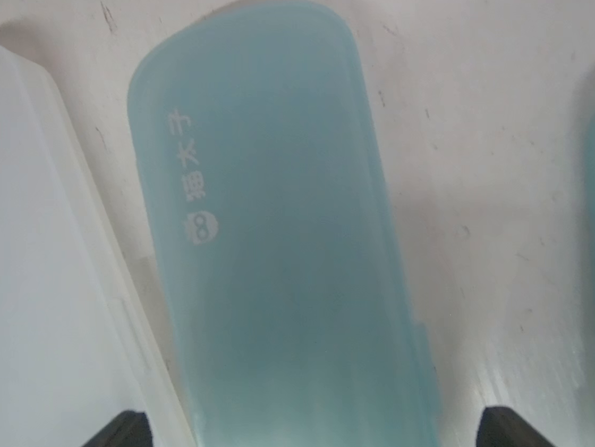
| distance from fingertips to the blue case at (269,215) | 2.1 inches. |
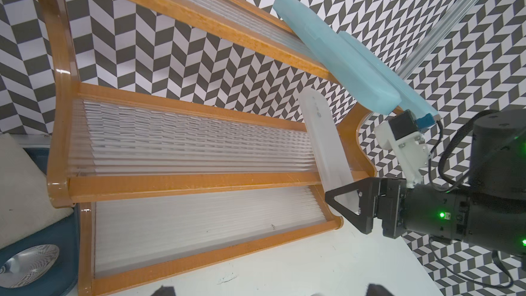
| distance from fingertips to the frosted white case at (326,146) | 11.2 inches. |
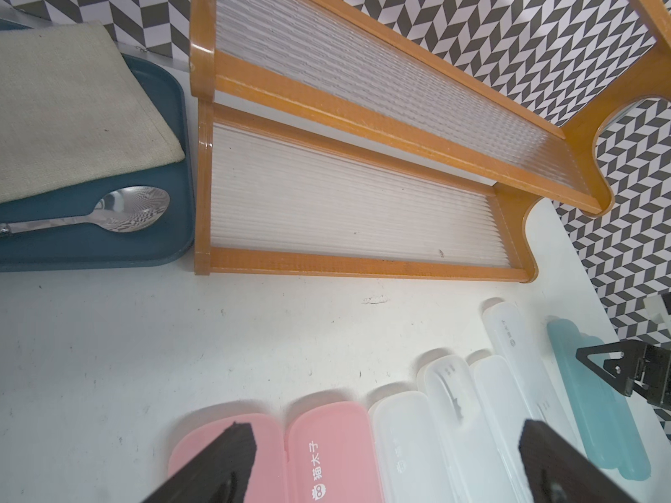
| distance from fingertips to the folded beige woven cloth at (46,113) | 13.5 inches. |
